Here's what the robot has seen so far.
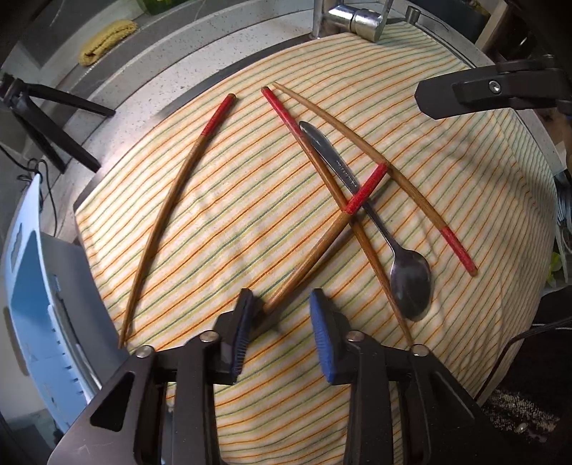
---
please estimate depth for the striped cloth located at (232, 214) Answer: 14 centimeters
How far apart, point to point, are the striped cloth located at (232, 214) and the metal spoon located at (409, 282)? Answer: 12 centimeters
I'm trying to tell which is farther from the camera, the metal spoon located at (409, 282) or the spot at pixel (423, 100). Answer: the metal spoon located at (409, 282)
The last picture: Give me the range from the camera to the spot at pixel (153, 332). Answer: 13 centimeters
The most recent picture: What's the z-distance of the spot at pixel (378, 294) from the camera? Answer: 13 centimeters
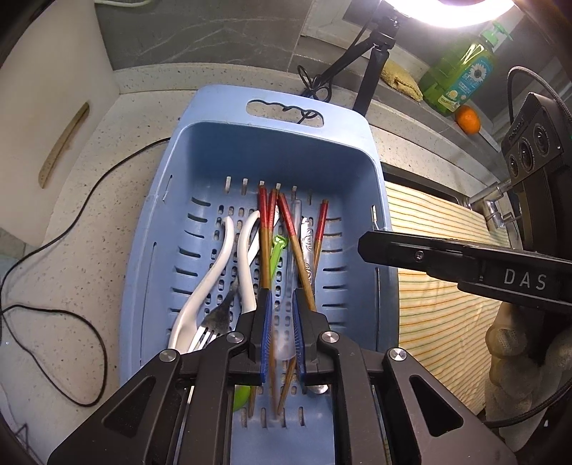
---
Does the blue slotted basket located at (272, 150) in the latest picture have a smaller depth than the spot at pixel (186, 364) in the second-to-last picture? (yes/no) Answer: no
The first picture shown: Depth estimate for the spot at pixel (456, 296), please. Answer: 12 centimeters
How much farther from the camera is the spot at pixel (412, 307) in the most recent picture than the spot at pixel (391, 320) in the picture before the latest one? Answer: 8 centimeters
